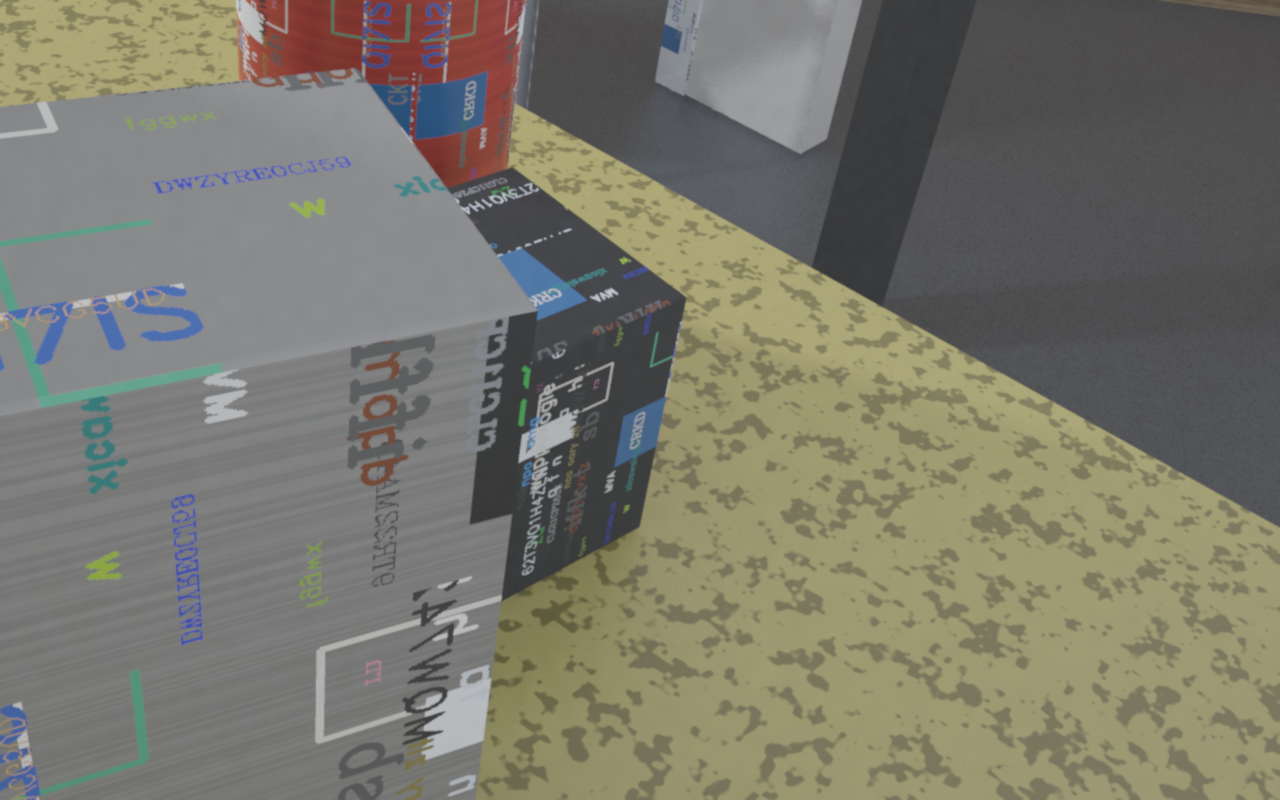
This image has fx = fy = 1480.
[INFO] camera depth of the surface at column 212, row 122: 197 millimetres
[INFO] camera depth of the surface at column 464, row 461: 187 millimetres
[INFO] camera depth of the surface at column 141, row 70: 552 millimetres
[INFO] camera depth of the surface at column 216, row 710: 194 millimetres
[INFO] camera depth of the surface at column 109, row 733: 186 millimetres
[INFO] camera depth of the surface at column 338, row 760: 213 millimetres
